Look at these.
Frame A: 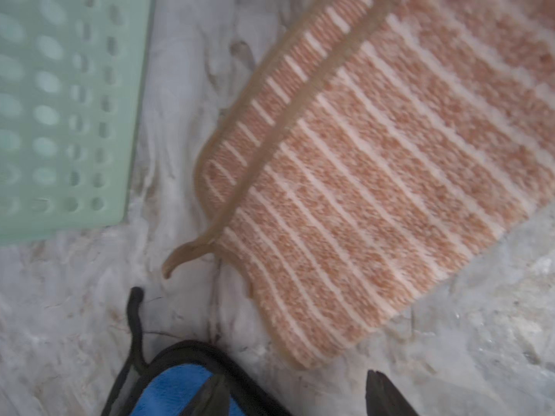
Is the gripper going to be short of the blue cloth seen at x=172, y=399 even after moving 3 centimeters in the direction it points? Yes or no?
Yes.

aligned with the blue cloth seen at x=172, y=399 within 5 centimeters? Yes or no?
No.

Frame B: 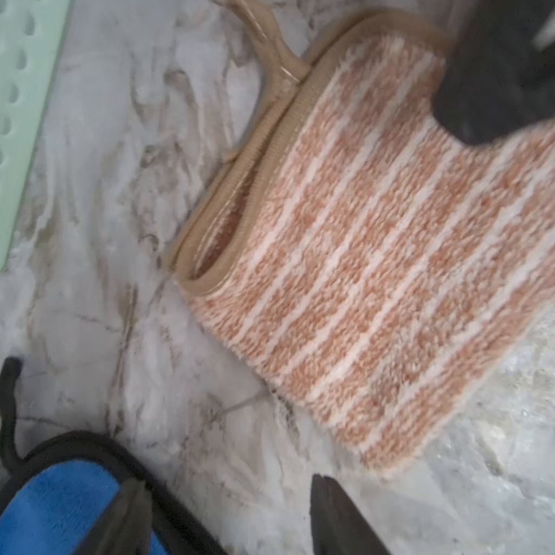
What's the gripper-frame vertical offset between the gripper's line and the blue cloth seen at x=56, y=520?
Down: 8.8 centimeters.

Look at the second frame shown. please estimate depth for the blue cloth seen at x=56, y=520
17.7 centimeters.

